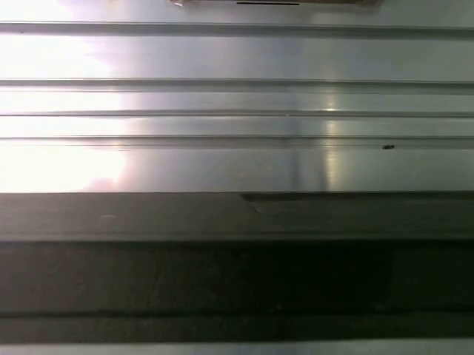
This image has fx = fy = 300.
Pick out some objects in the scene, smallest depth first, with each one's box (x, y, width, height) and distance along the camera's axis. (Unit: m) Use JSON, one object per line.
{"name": "silver metal panel", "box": [0, 33, 474, 48], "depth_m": 0.202}
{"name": "silver metal panel", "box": [0, 92, 474, 29], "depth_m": 0.205}
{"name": "silver metal panel", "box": [0, 115, 474, 23], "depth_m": 0.209}
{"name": "silver metal panel", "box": [0, 141, 474, 51], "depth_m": 0.217}

